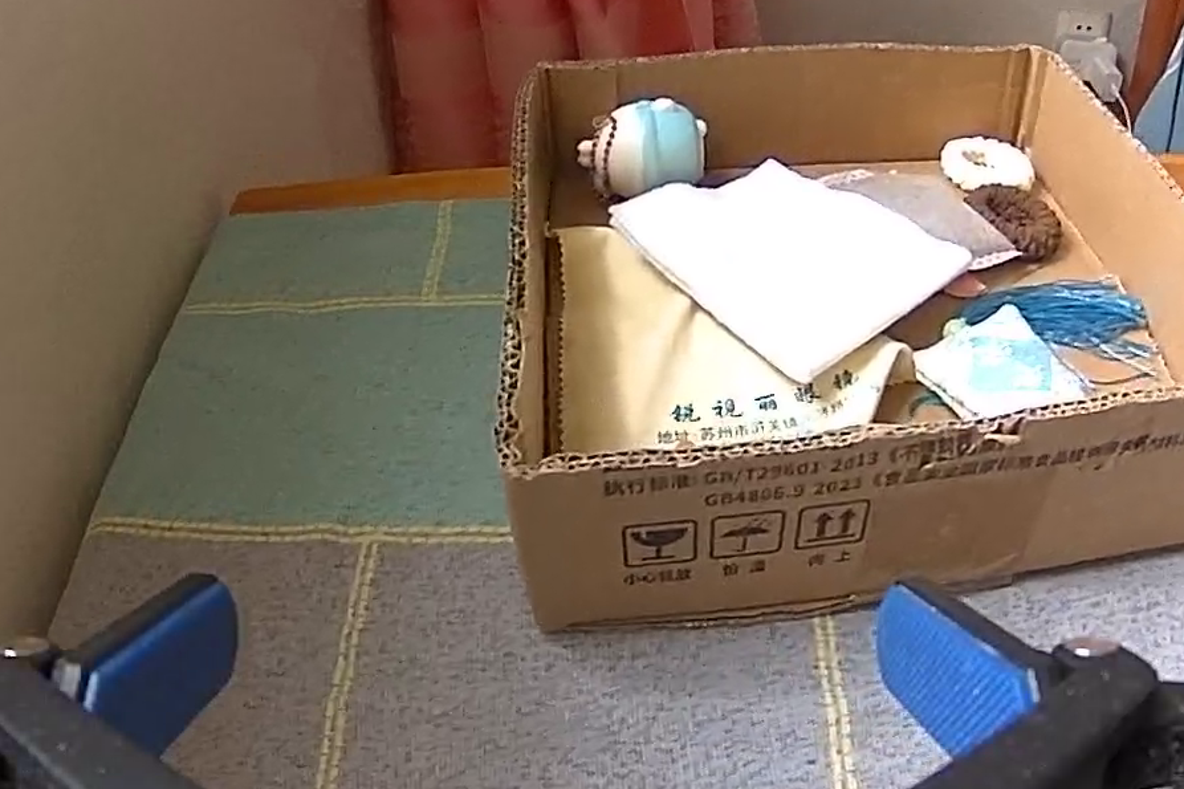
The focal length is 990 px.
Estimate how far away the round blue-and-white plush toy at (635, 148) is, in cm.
44.1
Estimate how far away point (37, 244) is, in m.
0.334
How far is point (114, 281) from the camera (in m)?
0.395
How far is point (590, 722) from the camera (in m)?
0.270
